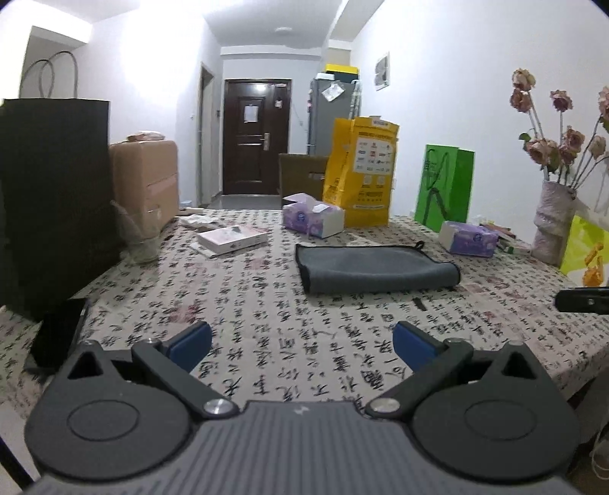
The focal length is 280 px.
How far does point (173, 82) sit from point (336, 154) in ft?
8.333

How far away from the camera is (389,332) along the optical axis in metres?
0.345

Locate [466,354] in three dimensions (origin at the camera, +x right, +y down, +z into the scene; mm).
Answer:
(54, 33, 79)

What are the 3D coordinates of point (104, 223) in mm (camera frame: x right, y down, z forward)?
(-363, -55, 426)

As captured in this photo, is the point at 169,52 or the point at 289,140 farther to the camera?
the point at 289,140

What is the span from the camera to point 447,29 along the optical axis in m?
1.066

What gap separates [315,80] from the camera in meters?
2.845

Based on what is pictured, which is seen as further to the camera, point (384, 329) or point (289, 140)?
point (289, 140)

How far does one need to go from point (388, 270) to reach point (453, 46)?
1.452m

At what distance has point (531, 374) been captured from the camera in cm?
6.0

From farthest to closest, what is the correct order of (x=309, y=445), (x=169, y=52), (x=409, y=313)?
(x=169, y=52) > (x=409, y=313) > (x=309, y=445)

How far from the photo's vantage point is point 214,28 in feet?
9.451

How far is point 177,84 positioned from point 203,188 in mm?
1801

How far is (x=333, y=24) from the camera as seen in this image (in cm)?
270.1

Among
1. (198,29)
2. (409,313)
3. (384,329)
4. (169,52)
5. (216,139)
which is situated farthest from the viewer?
(216,139)

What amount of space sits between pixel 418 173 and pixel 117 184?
1727 millimetres

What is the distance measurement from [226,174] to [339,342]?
474.8 centimetres

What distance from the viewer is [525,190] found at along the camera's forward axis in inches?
31.56

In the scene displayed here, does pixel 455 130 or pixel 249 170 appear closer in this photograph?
pixel 455 130

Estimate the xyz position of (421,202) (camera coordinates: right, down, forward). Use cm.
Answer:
(39.0, -17.0, 87.4)

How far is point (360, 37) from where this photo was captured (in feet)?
8.752

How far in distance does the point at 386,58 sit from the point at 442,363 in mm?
2693

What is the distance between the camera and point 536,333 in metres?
0.320
